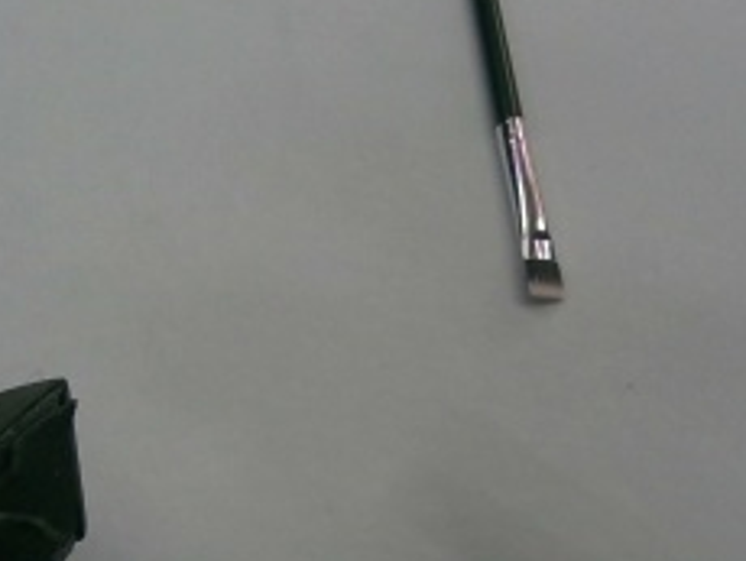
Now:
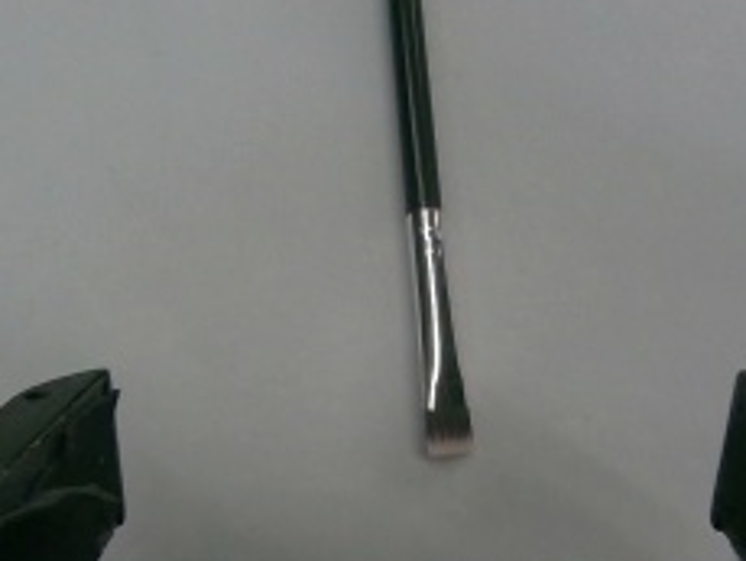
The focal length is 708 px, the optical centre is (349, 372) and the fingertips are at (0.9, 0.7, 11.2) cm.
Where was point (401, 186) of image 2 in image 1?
[488, 106]
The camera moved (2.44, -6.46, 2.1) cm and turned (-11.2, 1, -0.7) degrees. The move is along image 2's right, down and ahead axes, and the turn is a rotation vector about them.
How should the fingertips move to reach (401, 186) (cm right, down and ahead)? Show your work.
Match in image 1: (488, 106)
Lens distortion: small
Corrected for the turn = (488, 106) rotated by (11.2, -1, 0.7) degrees = (493, -64)
Shift in y = -64 - 186 = -250 px
Pixels from centre = -64 - 372 = -436 px
Depth = (focal length × move down - pixels from centre × move ahead) / shift = (708 × (-6.46) - (-436) × 2.1) / (-250) = (-4573.68 - (-915.6)) / (-250) = -3658.08 / (-250) = 14.6 cm
Right of the camera = (x - centre x) × depth / focal length = (401 - 349) × 14.6 / 708 = 1.1 cm
Down from the camera = (y - centre y) × depth / focal length = (186 - 372) × 14.6 / 708 = -3.8 cm
From the fingertips = (right, down, depth) - fingertips = (1.1, -3.8, 14.6) - (0.9, 0.7, 11.2) = (0.2, -4.5, 3.4) cm
Would closing now pinch that exact spot? no
